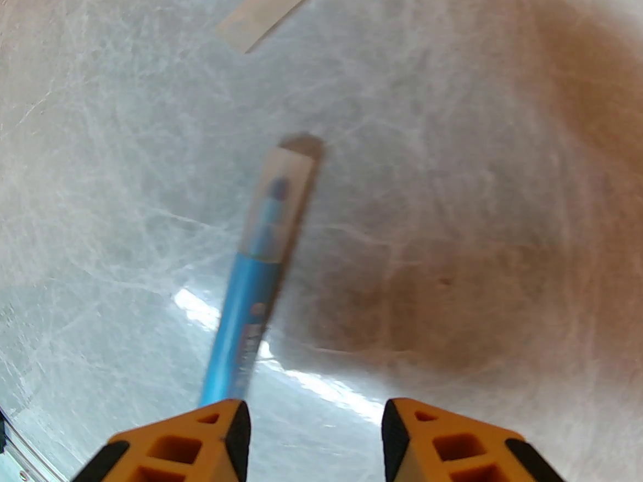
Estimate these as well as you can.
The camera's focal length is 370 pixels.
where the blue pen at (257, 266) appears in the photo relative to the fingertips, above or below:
above
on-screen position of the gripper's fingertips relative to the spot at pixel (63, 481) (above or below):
above
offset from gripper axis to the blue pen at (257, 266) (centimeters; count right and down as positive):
-1.8, -1.7
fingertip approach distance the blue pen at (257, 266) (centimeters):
4.2
